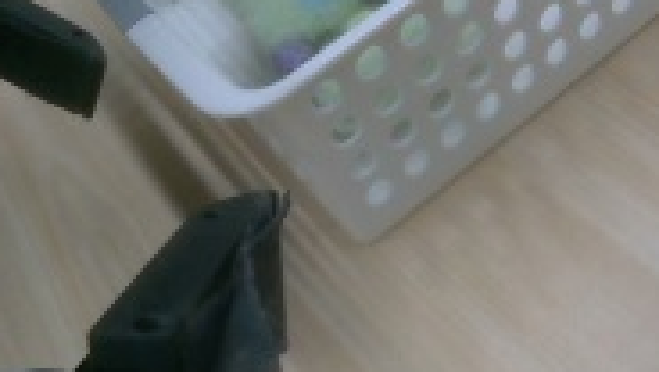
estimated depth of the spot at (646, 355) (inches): 7.9
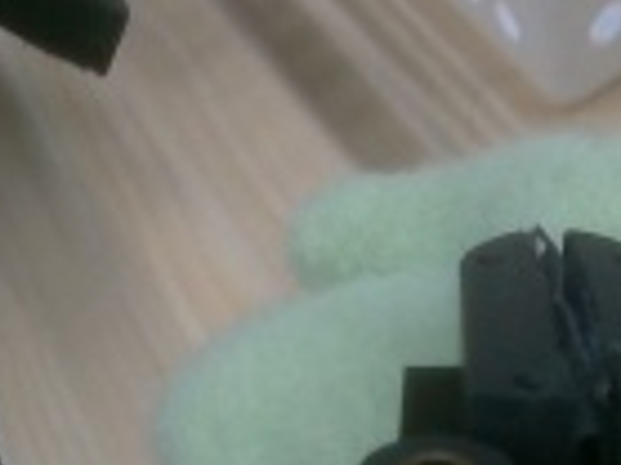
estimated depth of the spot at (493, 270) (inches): 3.9
